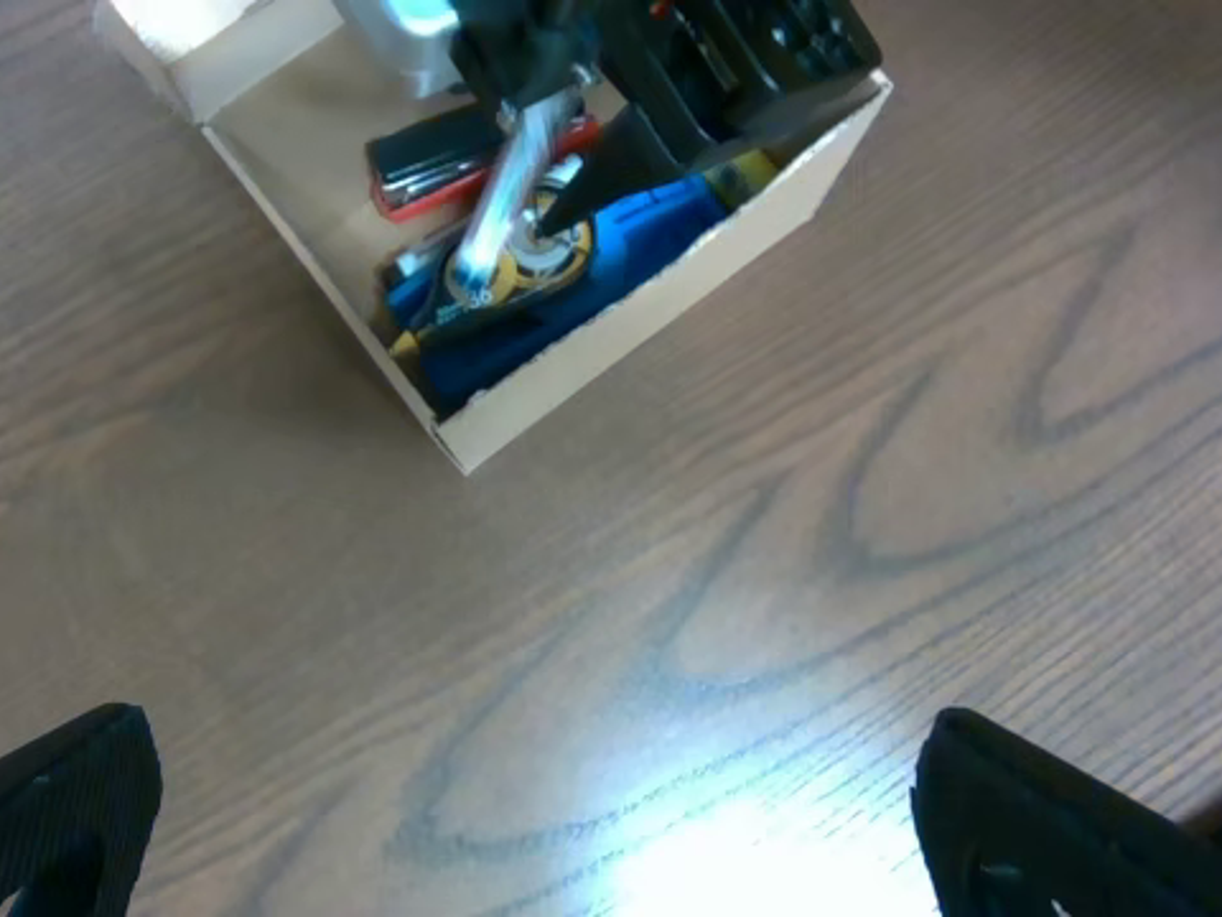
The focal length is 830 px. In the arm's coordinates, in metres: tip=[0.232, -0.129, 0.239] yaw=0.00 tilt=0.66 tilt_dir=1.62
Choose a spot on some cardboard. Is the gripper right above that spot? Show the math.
Cardboard: at (258, 67)
Where the gripper would land: (546, 665)
Error right in the picture ≈ -0.139 m
Error up in the picture ≈ 0.275 m
Picture right, in the arm's axes = (cos(yaw), sin(yaw)) = (cos(0.00), sin(0.00)) = (1.000, 0.000)
Picture up, in the arm's axes = (-sin(yaw), cos(yaw)) = (0.000, 1.000)
Move = error right × picture right + error up × picture up = -0.139 × (1.000, 0.000) + 0.275 × (0.000, 1.000) = (-0.139, 0.275) m
New position = tip + move = (0.232, -0.129) + (-0.139, 0.275) = (0.093, 0.146) m
Distance to move = √((-0.139)² + 0.275²) = 0.308 m
Lined up (within 0.02 m)? 0.308 ≥ 0.02, so no
